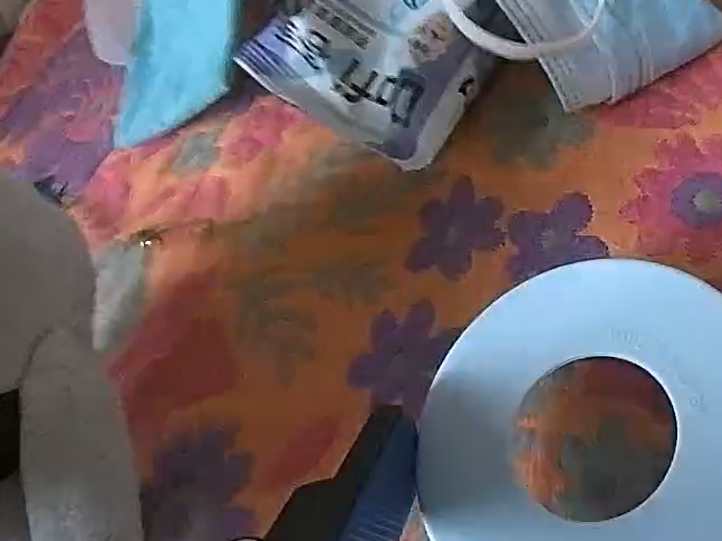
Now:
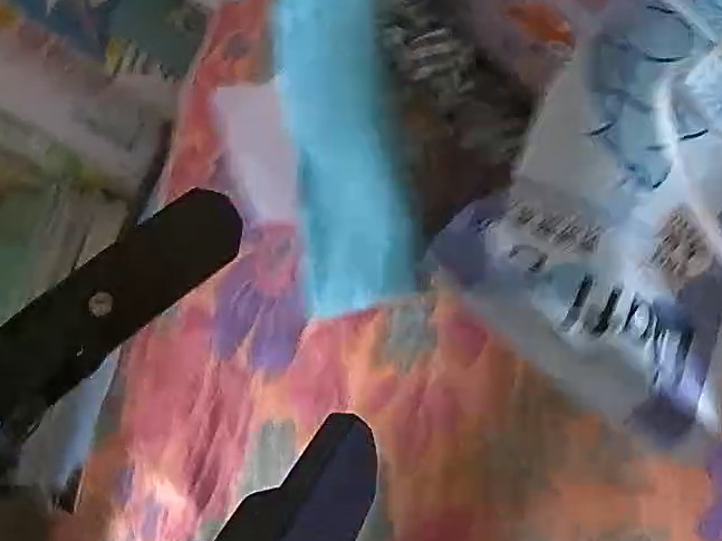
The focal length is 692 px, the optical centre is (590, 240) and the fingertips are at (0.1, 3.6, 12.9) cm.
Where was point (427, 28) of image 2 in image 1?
out of view
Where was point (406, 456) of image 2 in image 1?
[171, 239]
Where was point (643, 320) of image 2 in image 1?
[390, 90]
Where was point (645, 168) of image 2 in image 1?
out of view
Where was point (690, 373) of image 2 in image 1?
[415, 116]
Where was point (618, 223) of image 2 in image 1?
[387, 30]
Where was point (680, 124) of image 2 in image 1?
out of view
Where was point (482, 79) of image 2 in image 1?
out of view
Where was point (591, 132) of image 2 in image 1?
out of view
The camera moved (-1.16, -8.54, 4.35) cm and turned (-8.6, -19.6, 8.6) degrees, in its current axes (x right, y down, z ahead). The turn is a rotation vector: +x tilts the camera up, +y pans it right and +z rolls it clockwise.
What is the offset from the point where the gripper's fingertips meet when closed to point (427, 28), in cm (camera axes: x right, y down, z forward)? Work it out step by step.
In image 1: out of view, so can't triangulate
Depth ≈ 20.5 cm
Right of the camera ≈ -5.1 cm
Down from the camera ≈ -6.6 cm
Offset = (right, down, depth) - fingertips = (-5.1, -6.6, 20.5) - (0.1, 3.6, 12.9) = (-5.2, -10.2, 7.6) cm
Between the fingers? no
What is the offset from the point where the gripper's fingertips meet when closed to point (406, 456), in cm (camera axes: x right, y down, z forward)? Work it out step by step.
In image 1: (171, 239)
Lens distortion: large, but it mostly cancels out here
Without the rotation = (171, 239) rotated by (8.6, 19.6, -8.6) degrees = (443, 179)
Parallax in y = 179 - 456 = -277 px
Pixels from centre = 179 - 240 = -61 px
Depth = (focal length × move down - pixels from centre × move ahead) / parallax = (692 × (-8.54) - (-61) × 4.35) / (-277) = (-5909.68 - (-265.35)) / (-277) = -5644.33 / (-277) = 20.4 cm
Right of the camera ≈ -5.8 cm
Down from the camera ≈ 6.8 cm
Offset = (right, down, depth) - fingertips = (-5.8, 6.8, 20.4) - (0.1, 3.6, 12.9) = (-5.9, 3.2, 7.5) cm
Between the fingers? no
